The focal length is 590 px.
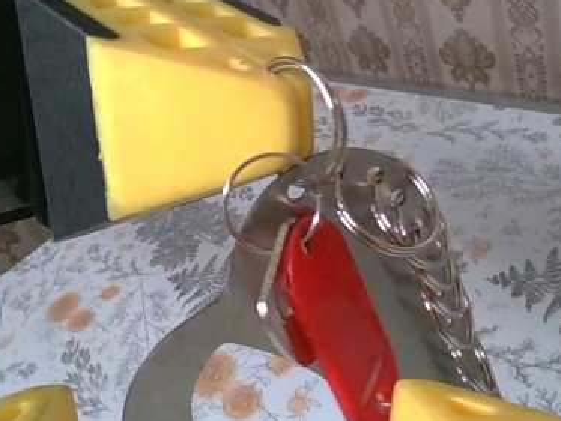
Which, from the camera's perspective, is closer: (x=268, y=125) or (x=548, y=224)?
(x=268, y=125)

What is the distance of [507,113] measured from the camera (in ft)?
1.917

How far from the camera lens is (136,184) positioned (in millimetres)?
108

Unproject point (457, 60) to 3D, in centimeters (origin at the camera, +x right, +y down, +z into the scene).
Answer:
(19.5, -16.5, 65.9)

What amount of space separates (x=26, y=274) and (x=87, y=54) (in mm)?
627

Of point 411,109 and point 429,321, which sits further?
point 411,109

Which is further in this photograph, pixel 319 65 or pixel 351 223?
pixel 319 65

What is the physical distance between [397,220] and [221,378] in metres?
0.363

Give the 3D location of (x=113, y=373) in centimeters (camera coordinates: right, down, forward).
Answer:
(-14.1, 13.8, 49.1)

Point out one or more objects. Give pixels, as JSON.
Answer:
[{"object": "keyring", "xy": [345, 314]}]

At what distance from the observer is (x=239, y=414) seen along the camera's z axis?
419 mm

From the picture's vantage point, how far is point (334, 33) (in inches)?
30.64

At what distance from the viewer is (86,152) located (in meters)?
0.113

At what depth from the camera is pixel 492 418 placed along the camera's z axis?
0.261 ft

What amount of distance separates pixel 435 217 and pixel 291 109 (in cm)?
3.7

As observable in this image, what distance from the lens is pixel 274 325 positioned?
10.9 cm

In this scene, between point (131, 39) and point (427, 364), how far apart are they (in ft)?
0.282

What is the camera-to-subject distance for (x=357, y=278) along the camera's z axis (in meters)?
0.113
